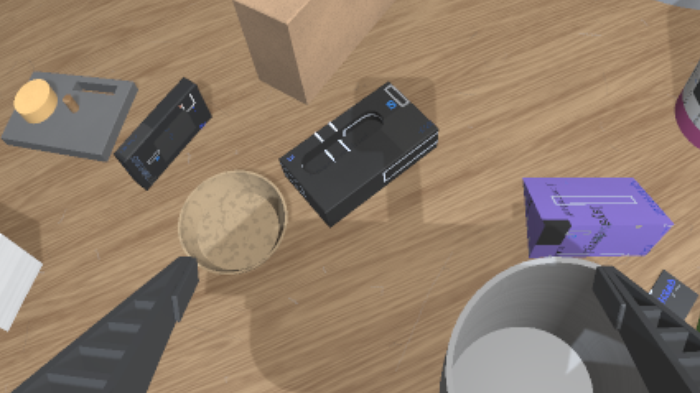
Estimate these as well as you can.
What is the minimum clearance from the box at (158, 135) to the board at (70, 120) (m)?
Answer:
0.03 m
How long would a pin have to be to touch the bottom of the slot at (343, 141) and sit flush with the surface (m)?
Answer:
0.01 m
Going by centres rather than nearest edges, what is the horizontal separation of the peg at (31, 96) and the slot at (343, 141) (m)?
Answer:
0.21 m
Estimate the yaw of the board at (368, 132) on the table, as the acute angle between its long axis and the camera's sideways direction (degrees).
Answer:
38°
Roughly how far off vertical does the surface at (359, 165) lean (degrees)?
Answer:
90°
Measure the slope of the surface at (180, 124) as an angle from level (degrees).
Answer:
90°
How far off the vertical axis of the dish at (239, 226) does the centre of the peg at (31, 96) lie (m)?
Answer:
0.17 m
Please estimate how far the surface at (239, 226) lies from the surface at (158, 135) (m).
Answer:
0.07 m
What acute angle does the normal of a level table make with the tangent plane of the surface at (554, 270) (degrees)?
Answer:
1°
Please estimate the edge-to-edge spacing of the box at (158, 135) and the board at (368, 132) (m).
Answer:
0.06 m
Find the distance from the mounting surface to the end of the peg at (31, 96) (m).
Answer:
0.01 m
